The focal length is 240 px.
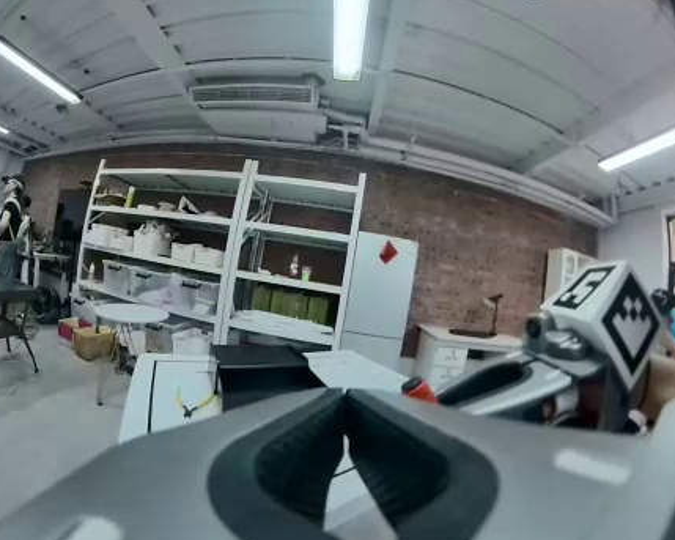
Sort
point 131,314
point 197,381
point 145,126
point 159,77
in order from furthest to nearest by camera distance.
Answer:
point 145,126, point 159,77, point 131,314, point 197,381

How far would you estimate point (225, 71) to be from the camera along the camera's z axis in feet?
6.04

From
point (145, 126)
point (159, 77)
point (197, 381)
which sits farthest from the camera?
point (145, 126)

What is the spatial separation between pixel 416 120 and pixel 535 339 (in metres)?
2.83

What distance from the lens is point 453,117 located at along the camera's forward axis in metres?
2.10

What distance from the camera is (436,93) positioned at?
72.72 inches

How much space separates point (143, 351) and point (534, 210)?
471.2cm

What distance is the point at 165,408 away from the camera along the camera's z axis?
371mm

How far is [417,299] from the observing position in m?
2.65

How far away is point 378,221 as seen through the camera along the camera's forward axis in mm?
2667

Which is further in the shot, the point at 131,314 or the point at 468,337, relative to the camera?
the point at 468,337

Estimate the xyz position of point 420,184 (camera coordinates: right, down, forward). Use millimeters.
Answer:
(1004, -1028, 2678)

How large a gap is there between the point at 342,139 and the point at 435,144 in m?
1.18

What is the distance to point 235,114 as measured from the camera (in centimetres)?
212.4

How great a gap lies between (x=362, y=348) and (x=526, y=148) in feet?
9.76

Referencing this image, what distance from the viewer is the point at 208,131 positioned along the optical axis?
8.441 ft

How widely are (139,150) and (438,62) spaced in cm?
393.3

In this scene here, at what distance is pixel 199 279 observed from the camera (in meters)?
2.15

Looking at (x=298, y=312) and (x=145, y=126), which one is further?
(x=145, y=126)

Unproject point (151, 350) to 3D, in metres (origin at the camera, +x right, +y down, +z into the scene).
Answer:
(-1.746, 0.754, 1.835)

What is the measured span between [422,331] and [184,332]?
243.1 centimetres

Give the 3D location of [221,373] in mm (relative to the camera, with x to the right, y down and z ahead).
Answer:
(-271, 242, 494)
